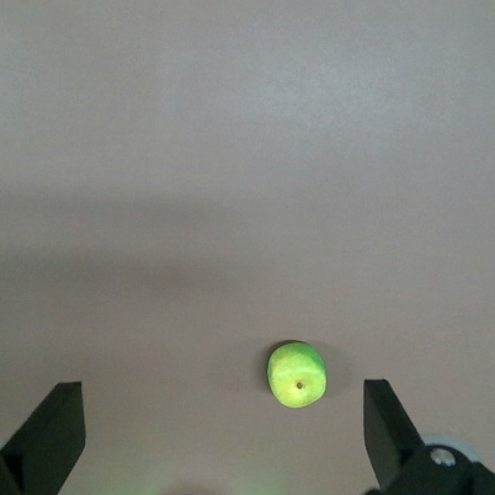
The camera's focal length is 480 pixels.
How far is the apple at (297, 371) from me, looking through this camera? 612 mm.
check: width of the apple at (297, 371) < 200 mm? Write 1 for yes and 0 for no. 1
